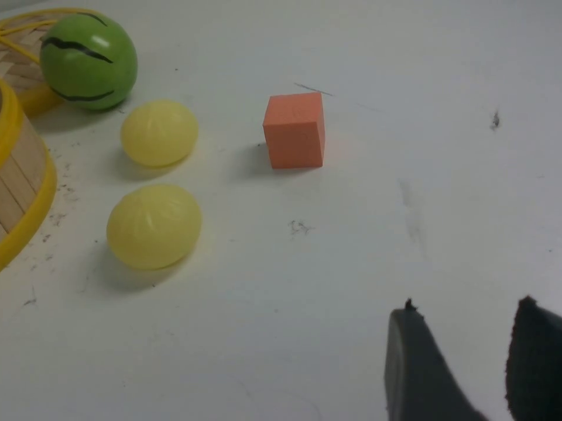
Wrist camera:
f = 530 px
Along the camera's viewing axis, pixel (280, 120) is 333mm out.
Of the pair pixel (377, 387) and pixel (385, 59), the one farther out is pixel (385, 59).
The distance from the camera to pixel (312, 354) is 250mm.
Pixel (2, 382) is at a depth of 264mm.
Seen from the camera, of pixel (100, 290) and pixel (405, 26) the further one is pixel (405, 26).
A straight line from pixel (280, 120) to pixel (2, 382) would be 214mm long.
